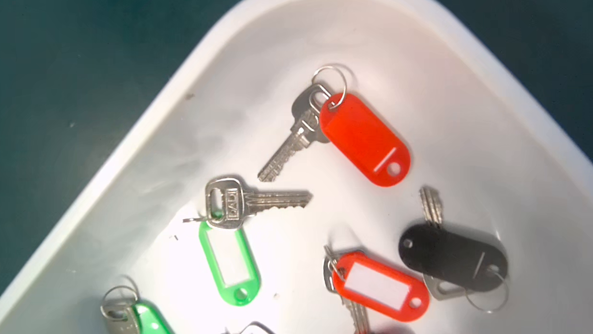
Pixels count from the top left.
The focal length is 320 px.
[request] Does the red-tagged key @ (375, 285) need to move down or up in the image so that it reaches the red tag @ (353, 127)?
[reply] Up
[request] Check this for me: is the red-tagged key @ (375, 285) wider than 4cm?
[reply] No
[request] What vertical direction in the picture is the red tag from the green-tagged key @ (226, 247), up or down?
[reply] Up
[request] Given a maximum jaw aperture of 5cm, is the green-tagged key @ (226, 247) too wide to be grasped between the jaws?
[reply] No
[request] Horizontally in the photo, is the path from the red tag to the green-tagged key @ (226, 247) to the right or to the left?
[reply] Left
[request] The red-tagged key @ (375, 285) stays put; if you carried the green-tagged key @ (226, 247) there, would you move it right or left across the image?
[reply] Right
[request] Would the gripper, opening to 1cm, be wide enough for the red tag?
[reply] No
